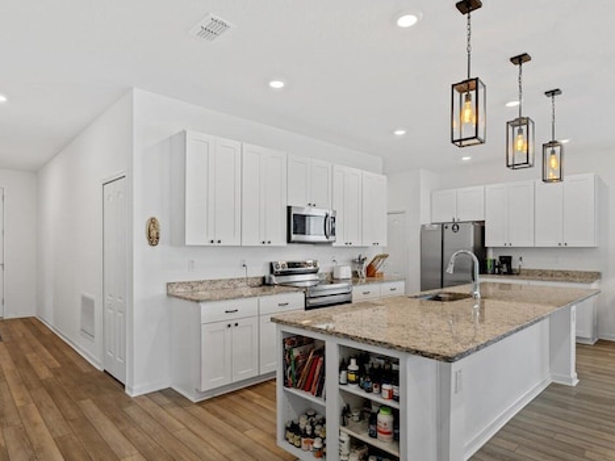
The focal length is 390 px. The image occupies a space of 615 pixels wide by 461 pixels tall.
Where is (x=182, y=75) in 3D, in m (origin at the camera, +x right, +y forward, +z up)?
(-1.05, 3.32, 1.29)

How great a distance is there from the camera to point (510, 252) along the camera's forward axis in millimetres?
6450

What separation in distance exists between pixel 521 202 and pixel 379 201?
87.3 inches

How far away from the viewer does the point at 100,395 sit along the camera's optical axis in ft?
11.2

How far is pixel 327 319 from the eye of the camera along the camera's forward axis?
225 centimetres

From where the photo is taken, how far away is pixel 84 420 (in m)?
2.92

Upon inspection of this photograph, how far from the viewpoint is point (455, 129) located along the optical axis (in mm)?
2292

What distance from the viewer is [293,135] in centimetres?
501

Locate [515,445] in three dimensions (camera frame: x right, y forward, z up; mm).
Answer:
(1395, 2556, -1446)

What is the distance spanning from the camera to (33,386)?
361cm

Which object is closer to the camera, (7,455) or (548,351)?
(7,455)

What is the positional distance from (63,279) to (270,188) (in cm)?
351

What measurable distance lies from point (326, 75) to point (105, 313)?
10.6ft

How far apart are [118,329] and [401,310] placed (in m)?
2.73

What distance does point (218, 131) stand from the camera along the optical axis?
4.23 meters

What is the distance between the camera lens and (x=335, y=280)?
5.05 metres

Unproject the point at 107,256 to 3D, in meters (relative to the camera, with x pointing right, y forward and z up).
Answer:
(-2.10, 4.06, -0.28)

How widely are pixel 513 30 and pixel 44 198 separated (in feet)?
23.7

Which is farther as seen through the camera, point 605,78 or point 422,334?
point 605,78

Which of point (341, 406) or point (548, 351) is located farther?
point (548, 351)

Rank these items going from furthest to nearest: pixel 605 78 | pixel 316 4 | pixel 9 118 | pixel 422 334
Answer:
pixel 9 118
pixel 605 78
pixel 316 4
pixel 422 334

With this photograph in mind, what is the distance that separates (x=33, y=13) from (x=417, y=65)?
2.66m

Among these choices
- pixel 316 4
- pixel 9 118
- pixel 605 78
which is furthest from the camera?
pixel 9 118
